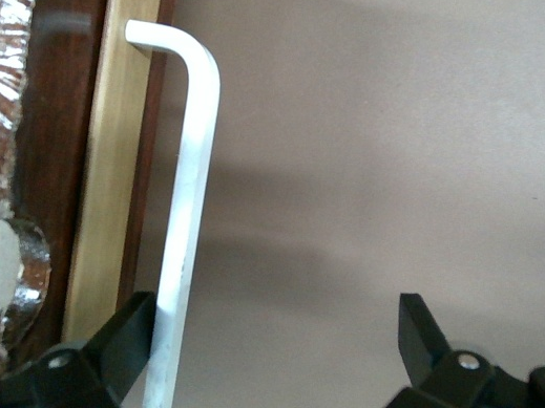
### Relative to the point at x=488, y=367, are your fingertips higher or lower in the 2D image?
In the 2D image, the fingertips appear higher than the point at x=488, y=367.

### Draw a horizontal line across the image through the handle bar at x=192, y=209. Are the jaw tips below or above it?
The jaw tips appear below the handle bar at x=192, y=209 in the image.

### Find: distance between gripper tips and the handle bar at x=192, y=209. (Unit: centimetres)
The handle bar at x=192, y=209 is 5.9 centimetres away.

